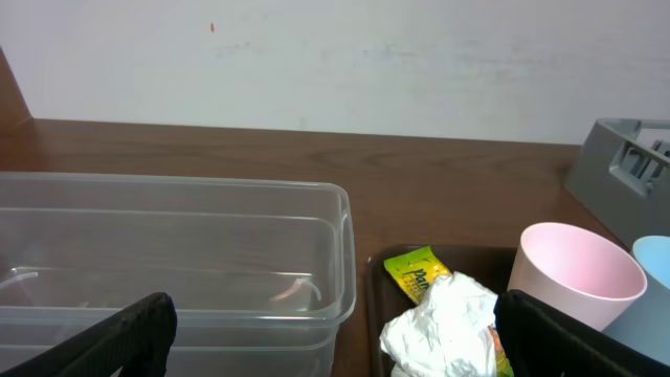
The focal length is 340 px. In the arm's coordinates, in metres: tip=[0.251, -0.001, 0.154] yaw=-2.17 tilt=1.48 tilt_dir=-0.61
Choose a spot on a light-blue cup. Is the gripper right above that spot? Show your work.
Light-blue cup: pixel (641, 328)
Spot straight below the gripper: below the image
Gap right in the image ≈ 0.220 m
Gap up in the image ≈ 0.085 m
Image right, in the arm's axes = (cos(yaw), sin(yaw)) = (cos(-2.17), sin(-2.17)) = (-0.564, -0.826)
Image up, in the arm's axes = (-sin(yaw), cos(yaw)) = (0.826, -0.564)
Move = gap right · image right + gap up · image up = 0.220 · (-0.564, -0.826) + 0.085 · (0.826, -0.564) = (-0.054, -0.230) m
Goal = tip + move = (0.251, -0.001) + (-0.054, -0.230) = (0.197, -0.231) m
Distance to move = √((-0.054)² + (-0.230)²) = 0.236 m
Lined up (within 0.02 m)? 0.236 ≥ 0.02, so no
